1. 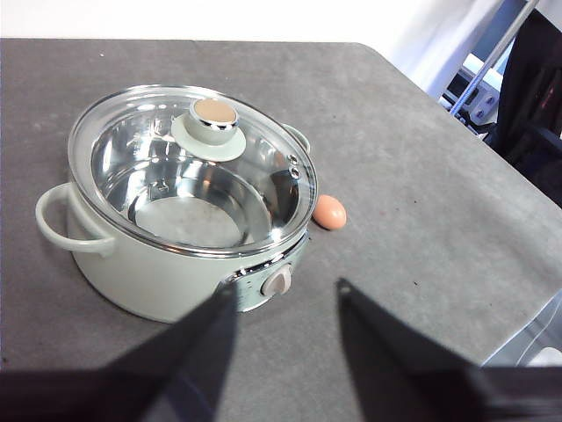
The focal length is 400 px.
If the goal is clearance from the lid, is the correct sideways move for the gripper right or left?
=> Right
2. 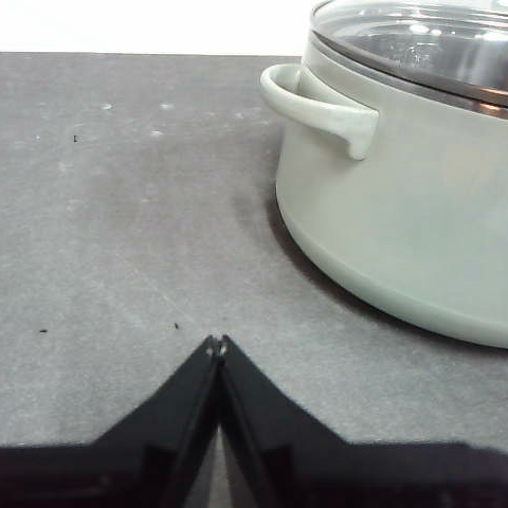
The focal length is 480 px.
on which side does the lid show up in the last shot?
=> Right
